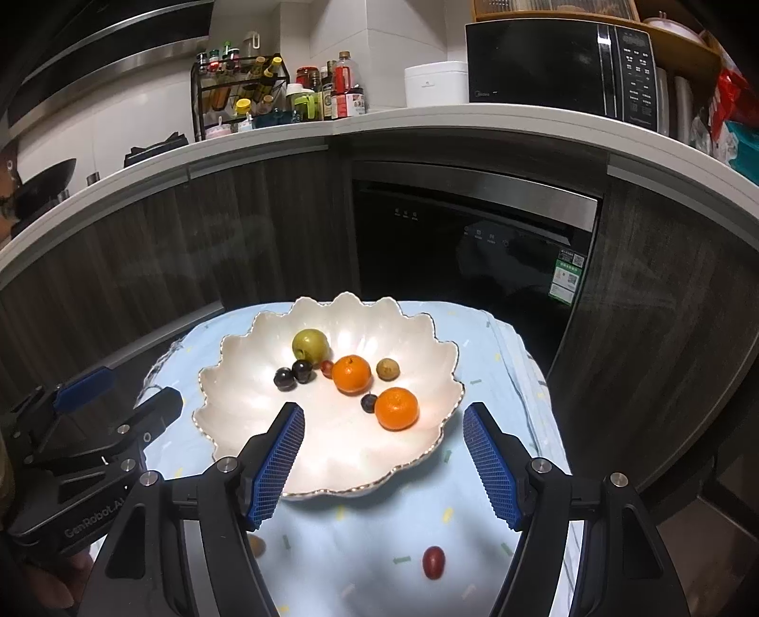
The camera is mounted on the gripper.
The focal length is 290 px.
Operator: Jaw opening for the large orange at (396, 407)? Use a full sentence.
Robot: The span of the large orange at (396, 407) from edge to edge is 44 millimeters.
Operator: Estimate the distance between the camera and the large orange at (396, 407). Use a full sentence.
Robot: From the look of it, the large orange at (396, 407) is 278 millimeters from the camera.
